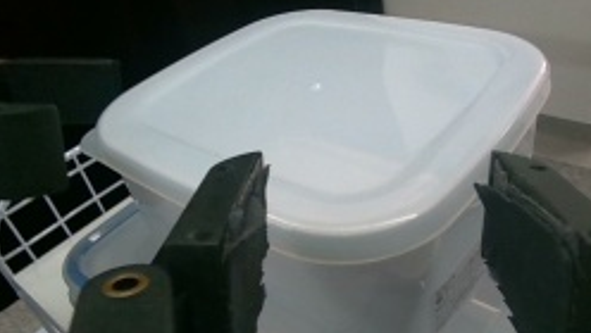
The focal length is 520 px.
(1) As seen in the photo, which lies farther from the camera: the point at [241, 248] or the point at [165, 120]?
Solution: The point at [165, 120].
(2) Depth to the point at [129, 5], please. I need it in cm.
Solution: Around 119.7 cm.
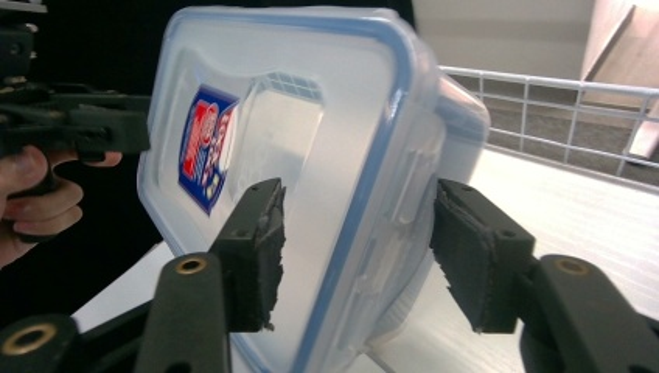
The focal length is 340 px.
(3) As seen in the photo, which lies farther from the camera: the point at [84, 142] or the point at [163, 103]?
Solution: The point at [163, 103].
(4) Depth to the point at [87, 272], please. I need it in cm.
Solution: Around 111.9 cm.
